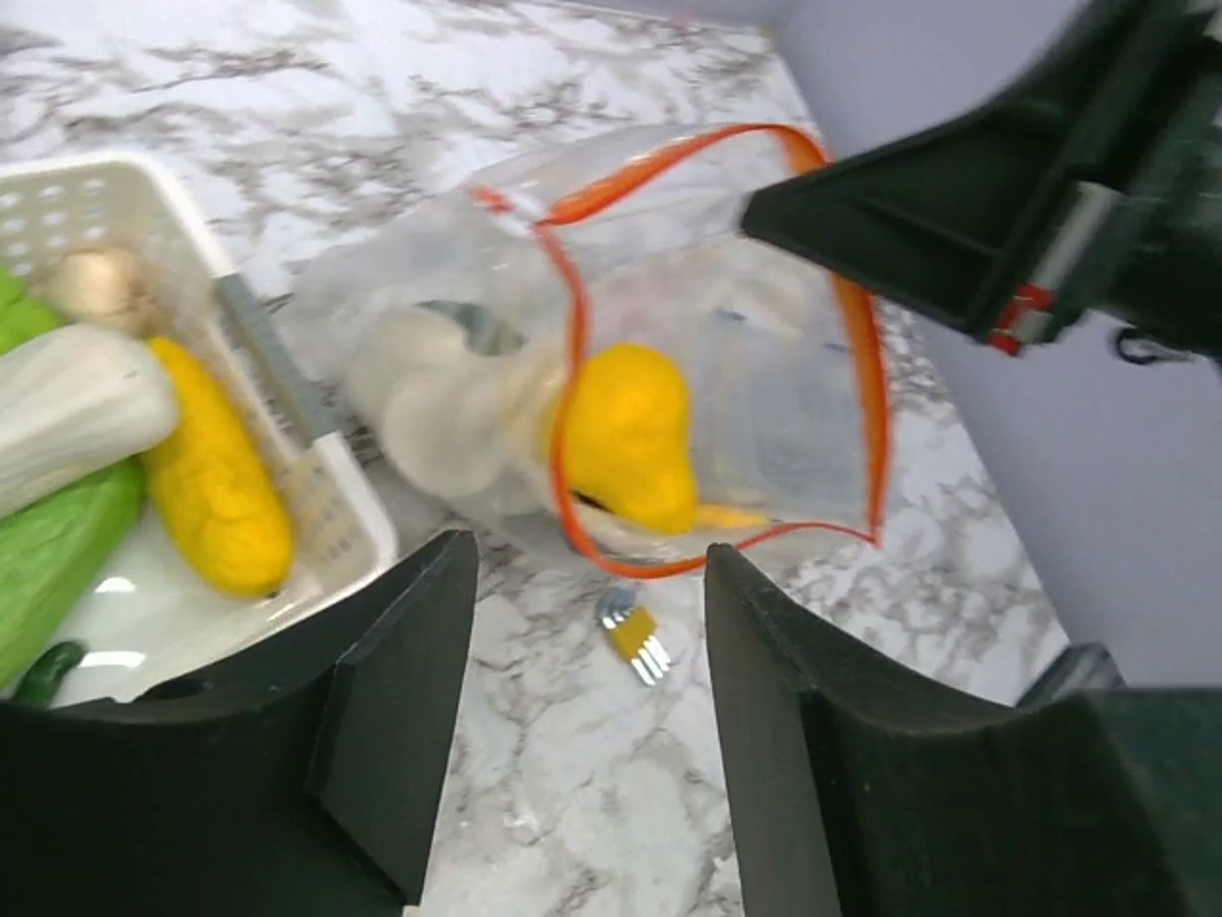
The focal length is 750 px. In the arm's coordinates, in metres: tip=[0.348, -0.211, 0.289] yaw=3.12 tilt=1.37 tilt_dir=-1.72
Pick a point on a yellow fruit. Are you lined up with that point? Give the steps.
Yellow fruit: pixel (214, 495)
Spot straight below the gripper: (301, 715)
Gap right in the picture ≈ -0.060 m
Gap up in the picture ≈ 0.079 m
Picture right, in the arm's axes = (cos(yaw), sin(yaw)) = (cos(3.12), sin(3.12)) = (-1.000, 0.022)
Picture up, in the arm's axes = (-sin(yaw), cos(yaw)) = (-0.022, -1.000)
Move = gap right × picture right + gap up × picture up = -0.060 × (-1.000, 0.022) + 0.079 × (-0.022, -1.000) = (0.058, -0.080) m
New position = tip + move = (0.348, -0.211) + (0.058, -0.080) = (0.406, -0.291) m
Distance to move = √(0.058² + (-0.080)²) = 0.099 m
Lined up (within 0.02 m)? 0.099 ≥ 0.02, so no
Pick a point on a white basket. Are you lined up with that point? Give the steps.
White basket: pixel (149, 621)
Spot straight below the gripper: (301, 715)
Gap right in the picture ≈ -0.072 m
Gap up in the picture ≈ 0.033 m
Picture right, in the arm's axes = (cos(yaw), sin(yaw)) = (cos(3.12), sin(3.12)) = (-1.000, 0.022)
Picture up, in the arm's axes = (-sin(yaw), cos(yaw)) = (-0.022, -1.000)
Move = gap right × picture right + gap up × picture up = -0.072 × (-1.000, 0.022) + 0.033 × (-0.022, -1.000) = (0.071, -0.035) m
New position = tip + move = (0.348, -0.211) + (0.071, -0.035) = (0.419, -0.246) m
Distance to move = √(0.071² + (-0.035)²) = 0.079 m
Lined up (within 0.02 m)? 0.079 ≥ 0.02, so no
